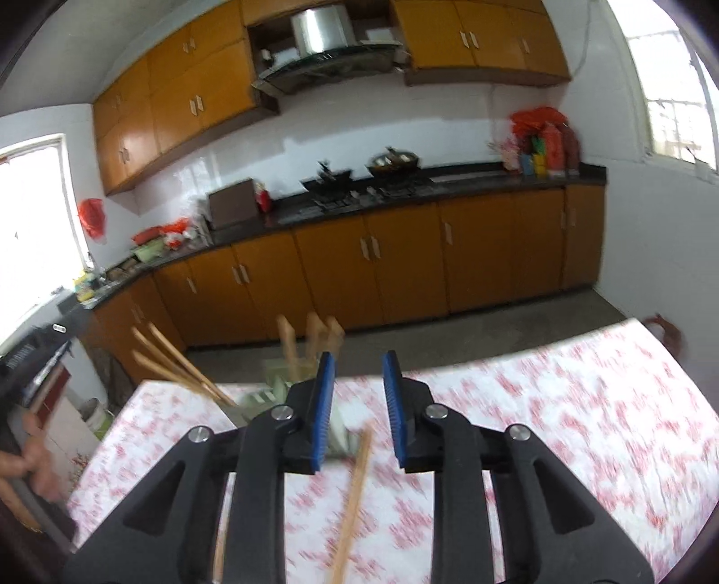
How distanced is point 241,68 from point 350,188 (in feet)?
3.459

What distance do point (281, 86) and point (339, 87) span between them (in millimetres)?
408

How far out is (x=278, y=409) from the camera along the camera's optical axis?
0.255 feet

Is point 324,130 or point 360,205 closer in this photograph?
point 360,205

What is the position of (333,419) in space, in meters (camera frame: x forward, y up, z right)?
(0.297, -0.146, -0.029)

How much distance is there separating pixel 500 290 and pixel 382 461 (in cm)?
142.6

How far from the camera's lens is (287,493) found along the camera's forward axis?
0.940 ft

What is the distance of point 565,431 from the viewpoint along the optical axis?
26.7 cm

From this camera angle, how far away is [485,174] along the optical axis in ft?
5.288

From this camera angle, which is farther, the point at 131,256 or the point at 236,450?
the point at 131,256

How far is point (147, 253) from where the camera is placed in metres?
1.739

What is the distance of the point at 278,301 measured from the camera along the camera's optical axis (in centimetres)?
158.2

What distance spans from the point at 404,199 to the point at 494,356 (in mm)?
901

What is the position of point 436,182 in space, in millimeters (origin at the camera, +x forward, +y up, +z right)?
(1540, 673, 472)

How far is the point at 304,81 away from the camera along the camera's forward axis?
51.84 inches

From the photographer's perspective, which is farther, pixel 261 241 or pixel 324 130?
pixel 324 130

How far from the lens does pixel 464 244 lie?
1.362 m

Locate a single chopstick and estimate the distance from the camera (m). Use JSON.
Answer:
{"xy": [354, 494], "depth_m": 0.275}
